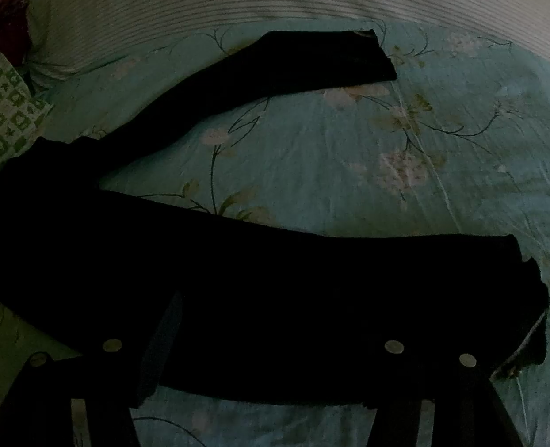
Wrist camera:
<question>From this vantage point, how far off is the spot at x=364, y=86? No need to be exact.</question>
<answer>It's roughly 11 inches from the lens.</answer>
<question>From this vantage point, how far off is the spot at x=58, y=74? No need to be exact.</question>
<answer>It's roughly 17 inches from the lens.</answer>
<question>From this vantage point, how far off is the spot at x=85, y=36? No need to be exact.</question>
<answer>It's roughly 14 inches from the lens.</answer>
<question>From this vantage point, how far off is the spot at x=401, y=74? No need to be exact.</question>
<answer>It's roughly 11 inches from the lens.</answer>
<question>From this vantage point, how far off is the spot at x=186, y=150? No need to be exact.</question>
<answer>It's roughly 10 inches from the lens.</answer>
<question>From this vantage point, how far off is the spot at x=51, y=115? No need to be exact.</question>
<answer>It's roughly 14 inches from the lens.</answer>
